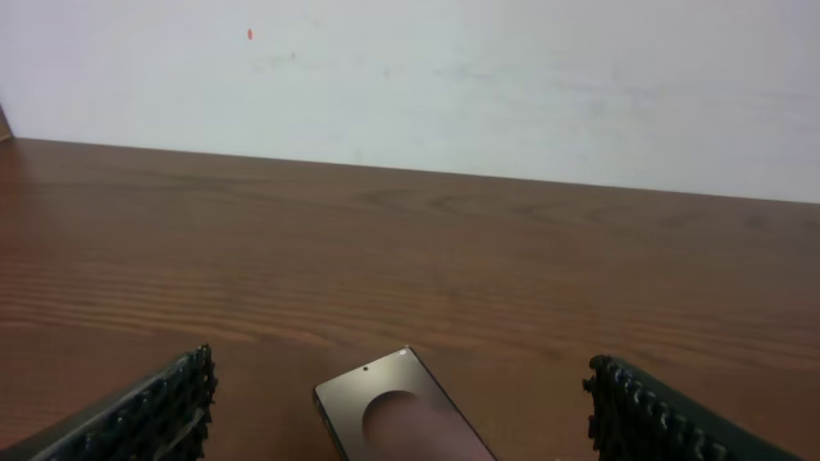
What move in the plane perpendicular to the gripper's axis makes the tool tip face the phone seen at x=393, y=418 head-on?
Answer: Left 0.012 m, down 0.155 m.
